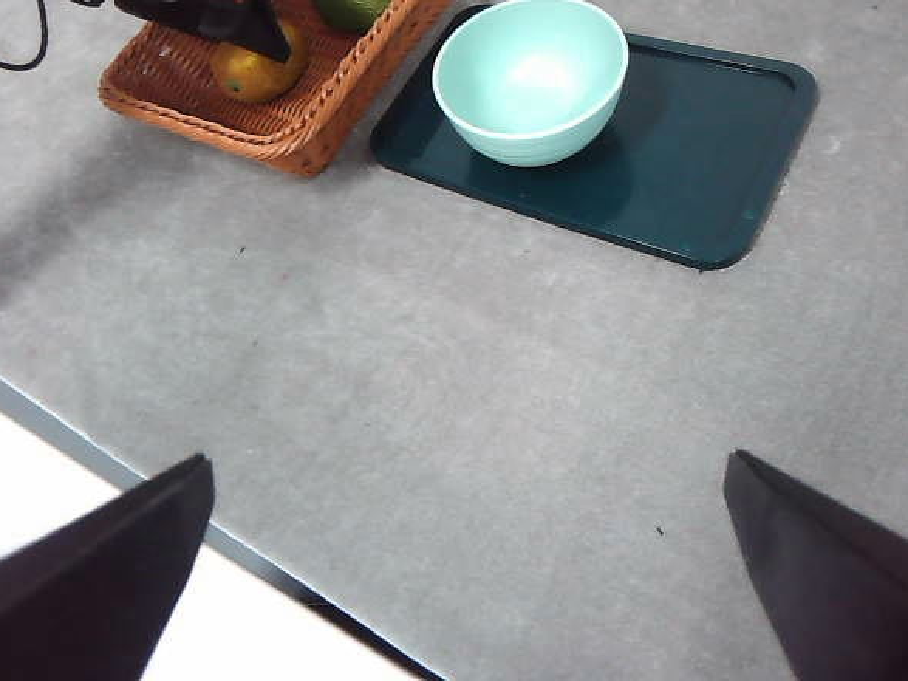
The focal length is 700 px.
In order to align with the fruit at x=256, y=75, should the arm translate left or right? From what I can see, left.
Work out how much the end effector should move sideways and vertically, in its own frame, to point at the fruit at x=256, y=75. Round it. It's 6 inches left and 2 inches up in the gripper's frame.
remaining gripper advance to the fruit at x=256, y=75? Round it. 16 inches in the pointing direction.
